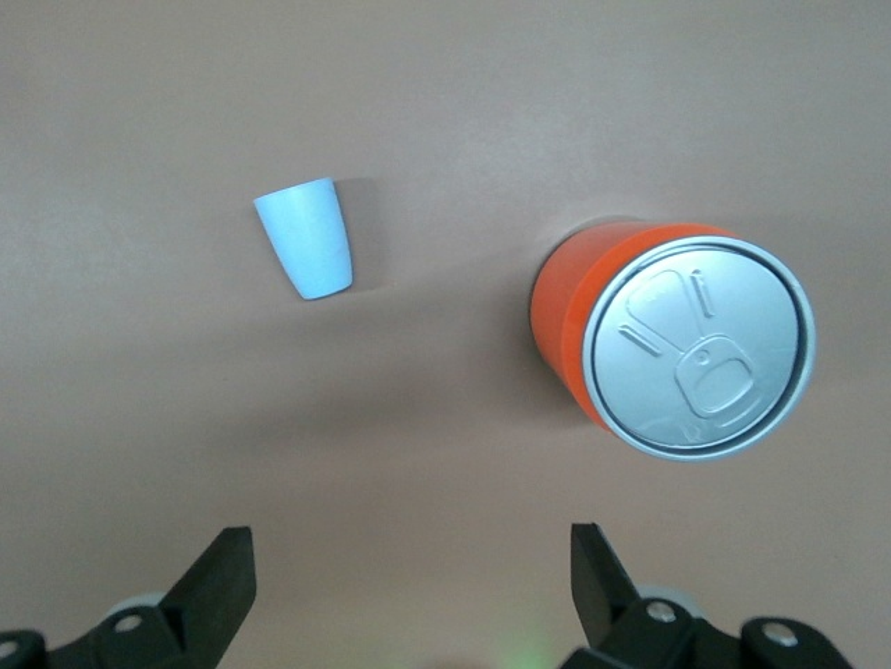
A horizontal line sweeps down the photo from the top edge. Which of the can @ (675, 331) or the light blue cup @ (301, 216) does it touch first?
The light blue cup

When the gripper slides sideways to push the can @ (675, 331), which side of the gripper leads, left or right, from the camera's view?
Right

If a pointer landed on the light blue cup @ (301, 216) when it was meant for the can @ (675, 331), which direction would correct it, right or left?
Right

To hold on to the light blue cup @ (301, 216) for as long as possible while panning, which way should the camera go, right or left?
Left

